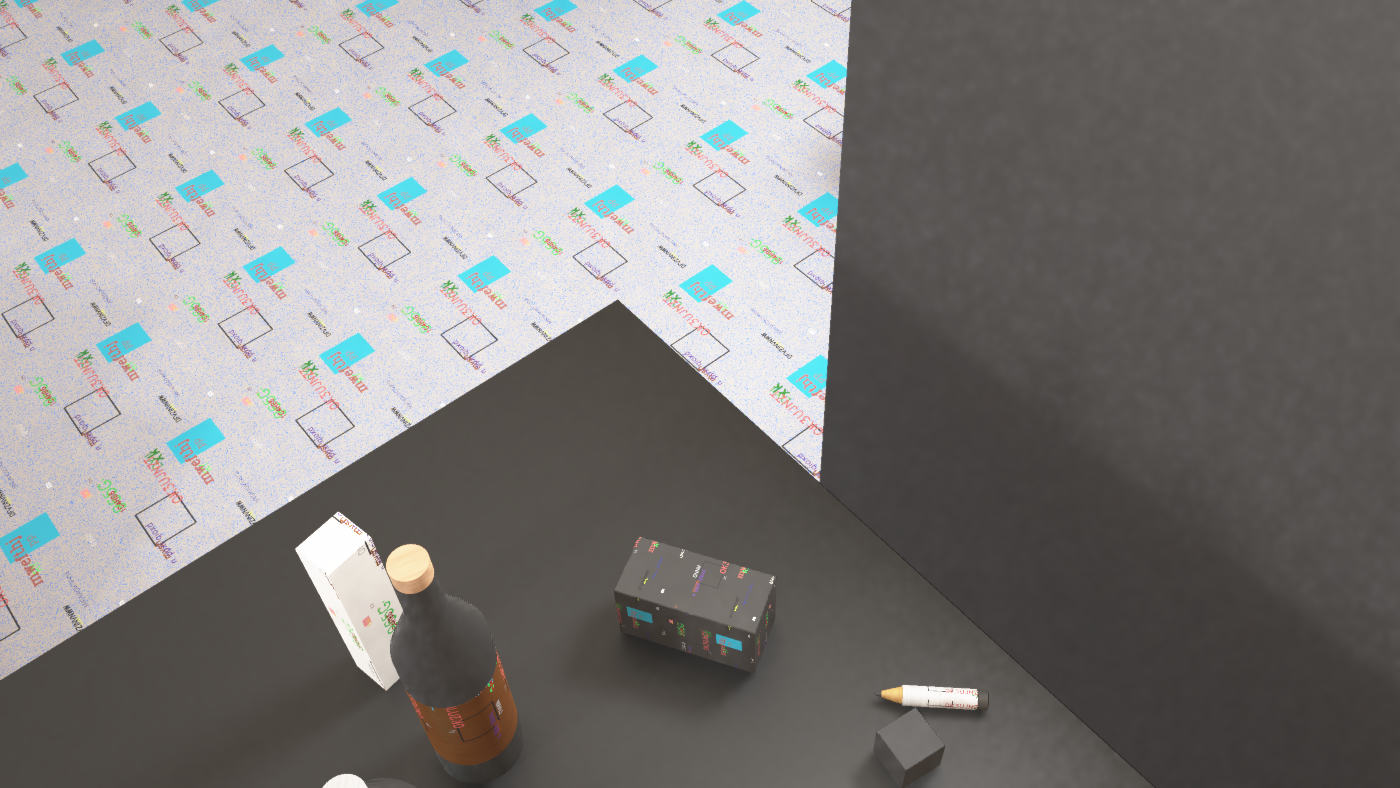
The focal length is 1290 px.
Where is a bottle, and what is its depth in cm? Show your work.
Position in the image: (452, 673)
Edges: (403, 683), (493, 641)
Size in pixels = √((493 − 403)² + (683 − 641)²) = 99 px
Physical size ≈ 7.2 cm
Depth = focal length × physical size / size in pixels = 1290 × 7.2 / 99 = 93.8 cm
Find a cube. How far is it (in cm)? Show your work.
Position in the image: (908, 748)
Edges: (891, 722), (926, 773)
Size in pixels = √((926 − 891)² + (773 − 722)²) = 62 px
Physical size ≈ 5.0 cm
Depth = focal length × physical size / size in pixels = 1290 × 5.0 / 62 = 104.0 cm
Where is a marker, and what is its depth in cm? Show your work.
Position in the image: (938, 697)
Edges: (874, 693), (988, 700)
Size in pixels = √((988 − 874)² + (700 − 693)²) = 114 px
Physical size ≈ 9.8 cm
Depth = focal length × physical size / size in pixels = 1290 × 9.8 / 114 = 110.9 cm
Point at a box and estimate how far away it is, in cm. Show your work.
Position in the image: (696, 604)
Edges: (619, 579), (771, 626)
Size in pixels = √((771 − 619)² + (626 − 579)²) = 159 px
Physical size ≈ 14.0 cm
Depth = focal length × physical size / size in pixels = 1290 × 14.0 / 159 = 113.6 cm
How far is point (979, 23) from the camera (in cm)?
128.2
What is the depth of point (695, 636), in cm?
114.2
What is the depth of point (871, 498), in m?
2.030
